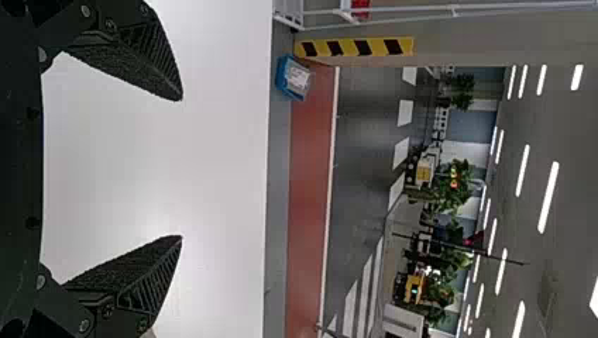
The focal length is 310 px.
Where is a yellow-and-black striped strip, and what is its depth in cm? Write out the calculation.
Position in the image: (370, 45)
Edges: (295, 48), (413, 46)
Apparent size = √((413 - 295)² + (48 - 46)²) = 118 px
True size ≈ 78.7 cm
Depth = focal length × true size / apparent size = 310 × 78.7 / 118 = 206.8 cm
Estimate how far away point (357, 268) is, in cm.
480.4
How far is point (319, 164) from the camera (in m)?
2.886
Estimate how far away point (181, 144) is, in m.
0.370
